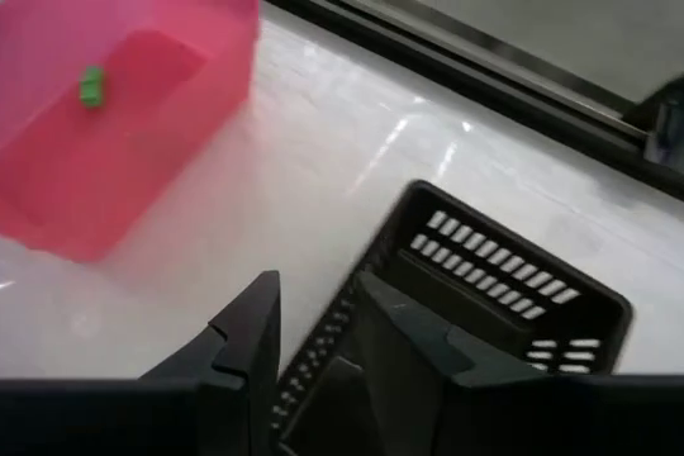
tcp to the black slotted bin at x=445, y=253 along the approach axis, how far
0.110 m
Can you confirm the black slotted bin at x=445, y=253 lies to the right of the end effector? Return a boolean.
True
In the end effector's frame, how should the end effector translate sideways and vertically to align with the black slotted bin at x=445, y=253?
Right 0.076 m; down 0.038 m
